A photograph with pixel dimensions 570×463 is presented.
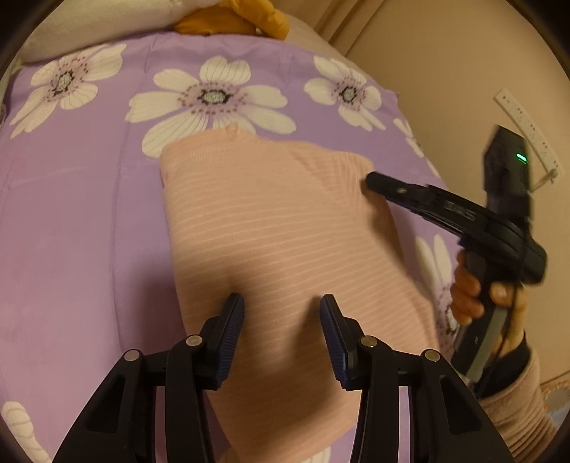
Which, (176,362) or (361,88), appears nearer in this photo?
(176,362)

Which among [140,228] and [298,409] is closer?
[298,409]

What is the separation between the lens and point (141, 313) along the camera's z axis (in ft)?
0.378

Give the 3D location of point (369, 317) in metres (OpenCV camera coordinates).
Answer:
(0.063, 0.054, 0.147)

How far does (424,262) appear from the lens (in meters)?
0.256

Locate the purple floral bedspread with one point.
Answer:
(78, 221)

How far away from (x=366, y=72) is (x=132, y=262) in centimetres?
139.5

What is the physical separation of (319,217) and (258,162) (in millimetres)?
59

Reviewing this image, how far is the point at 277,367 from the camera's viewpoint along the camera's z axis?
0.110 m

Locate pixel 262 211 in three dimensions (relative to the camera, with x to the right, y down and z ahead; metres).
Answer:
(-0.013, -0.021, 0.133)

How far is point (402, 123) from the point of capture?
0.517 metres

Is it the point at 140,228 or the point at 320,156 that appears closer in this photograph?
the point at 140,228

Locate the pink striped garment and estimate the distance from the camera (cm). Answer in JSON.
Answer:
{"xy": [278, 228], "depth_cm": 13.2}

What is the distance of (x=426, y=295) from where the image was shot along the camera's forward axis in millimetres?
229

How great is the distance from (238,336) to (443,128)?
42.62 inches

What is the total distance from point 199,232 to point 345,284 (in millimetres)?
97

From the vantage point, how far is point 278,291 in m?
0.120

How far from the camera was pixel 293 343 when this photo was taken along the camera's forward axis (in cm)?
11.8

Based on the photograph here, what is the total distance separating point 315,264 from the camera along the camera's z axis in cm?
13.5
